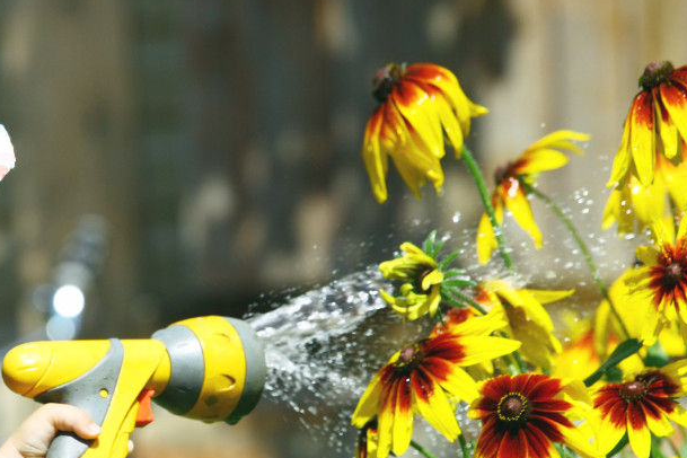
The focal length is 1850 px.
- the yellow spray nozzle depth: 116.8 cm
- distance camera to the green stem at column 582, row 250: 111.7 cm
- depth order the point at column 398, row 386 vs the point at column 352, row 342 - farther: the point at column 352, row 342
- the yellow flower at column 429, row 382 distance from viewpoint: 101.9 cm
